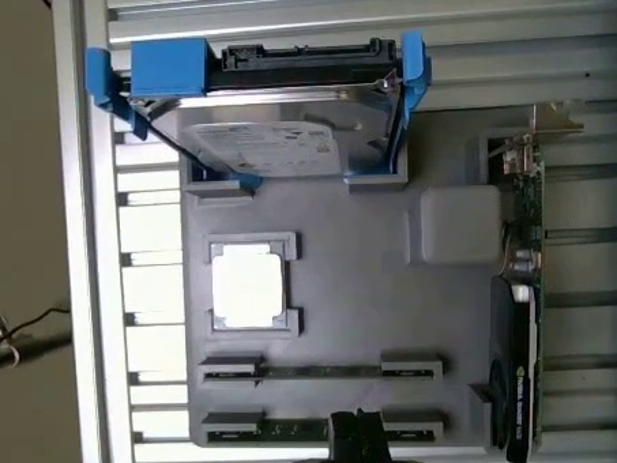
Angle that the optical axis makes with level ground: 84°
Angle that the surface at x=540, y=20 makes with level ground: 0°
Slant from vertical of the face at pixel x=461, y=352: 89°
